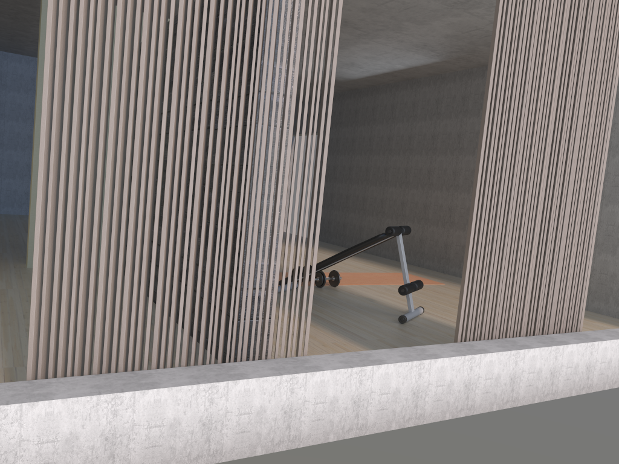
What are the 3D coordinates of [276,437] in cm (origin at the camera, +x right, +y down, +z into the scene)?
(-13, 80, 209)

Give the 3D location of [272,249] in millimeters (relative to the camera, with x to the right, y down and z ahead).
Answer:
(-151, 71, 2219)

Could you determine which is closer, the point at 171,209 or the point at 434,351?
the point at 171,209

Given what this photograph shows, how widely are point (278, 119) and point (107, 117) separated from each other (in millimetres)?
654

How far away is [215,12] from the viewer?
6.58 feet

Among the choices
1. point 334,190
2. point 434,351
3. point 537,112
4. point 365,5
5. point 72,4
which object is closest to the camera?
point 72,4

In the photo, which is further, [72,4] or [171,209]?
[171,209]

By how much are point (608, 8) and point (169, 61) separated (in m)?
2.67

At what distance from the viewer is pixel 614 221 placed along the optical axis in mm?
5391

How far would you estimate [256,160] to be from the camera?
7.00 feet

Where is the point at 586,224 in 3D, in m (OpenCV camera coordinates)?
(1.71, -0.05, 3.32)

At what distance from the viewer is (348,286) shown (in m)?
5.66

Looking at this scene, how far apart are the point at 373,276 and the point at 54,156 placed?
5039 millimetres

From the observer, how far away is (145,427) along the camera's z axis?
5.98ft

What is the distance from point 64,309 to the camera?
1.84 metres

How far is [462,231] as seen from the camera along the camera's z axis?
7.11 m

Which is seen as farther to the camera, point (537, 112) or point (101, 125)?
point (537, 112)

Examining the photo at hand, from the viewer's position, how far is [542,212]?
310 centimetres

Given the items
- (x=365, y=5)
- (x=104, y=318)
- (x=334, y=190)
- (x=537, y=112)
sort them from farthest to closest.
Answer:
(x=334, y=190) > (x=365, y=5) > (x=537, y=112) > (x=104, y=318)

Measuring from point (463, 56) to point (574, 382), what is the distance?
15.1ft

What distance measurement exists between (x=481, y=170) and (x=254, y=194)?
1.29m

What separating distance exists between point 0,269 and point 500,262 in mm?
4211

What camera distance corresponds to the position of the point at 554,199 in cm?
311
